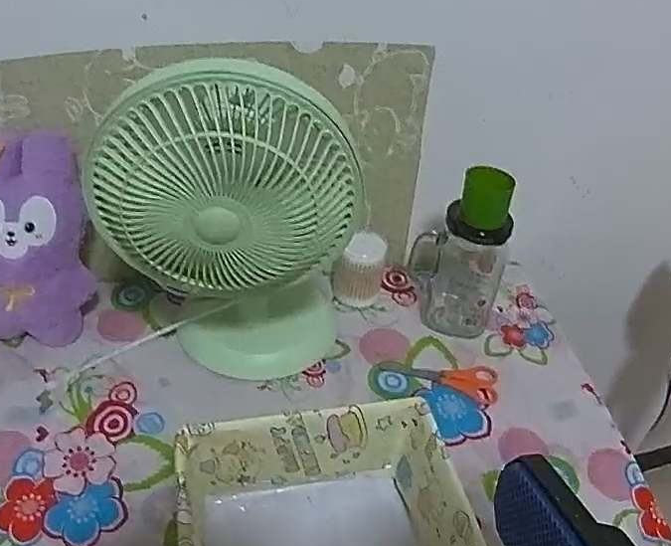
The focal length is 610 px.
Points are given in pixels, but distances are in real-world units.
The distance from the spot at (471, 336) to the spot at (280, 457) is 297 millimeters.
Between the spot at (436, 439) and the spot at (471, 336), the one closer to the camera is the spot at (436, 439).
Relative to the camera, the spot at (362, 249) sits at a depth of 675 millimeters.
From the viewpoint of this photo, the spot at (280, 457) is 463 millimeters away.
